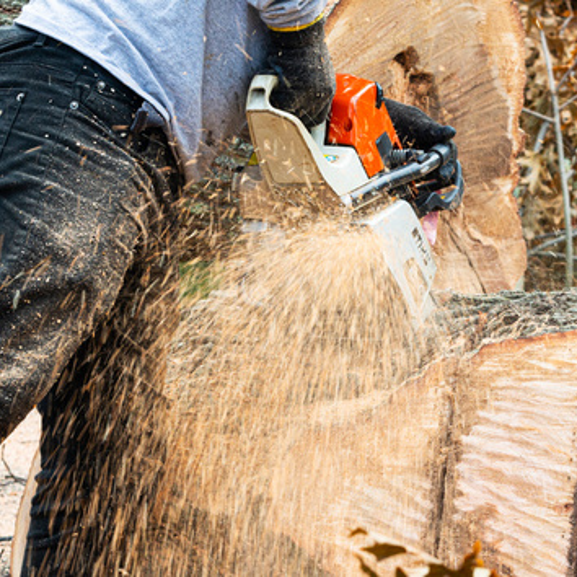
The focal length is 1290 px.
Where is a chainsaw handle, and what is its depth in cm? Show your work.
Location: (403, 173)
Edges: (351, 199), (450, 149)
Span in pixels = √((450 − 351)² + (199 − 149)²) = 111 px
Real span ≈ 12.0 cm
Distance from the camera = focal length × real span / span in pixels = 1290 × 12.0 / 111 = 139.5 cm
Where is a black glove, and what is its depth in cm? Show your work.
Location: (436, 142)
Edges: (406, 105), (450, 209)
Span in pixels = √((450 − 406)² + (209 − 105)²) = 113 px
Real span ≈ 13.0 cm
Distance from the camera = focal length × real span / span in pixels = 1290 × 13.0 / 113 = 148.4 cm
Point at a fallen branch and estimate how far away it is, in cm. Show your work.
Location: (563, 160)
Edges: (540, 30), (572, 284)
Span in pixels = √((572 − 540)² + (284 − 30)²) = 256 px
Real span ≈ 37.2 cm
Distance from the camera = focal length × real span / span in pixels = 1290 × 37.2 / 256 = 187.5 cm
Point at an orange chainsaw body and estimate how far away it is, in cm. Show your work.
Location: (362, 123)
Edges: (343, 74), (378, 171)
Span in pixels = √((378 − 343)² + (171 − 74)²) = 103 px
Real span ≈ 11.0 cm
Distance from the camera = focal length × real span / span in pixels = 1290 × 11.0 / 103 = 137.8 cm
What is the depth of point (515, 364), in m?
1.14
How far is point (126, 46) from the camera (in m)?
1.18
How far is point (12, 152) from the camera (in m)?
1.13
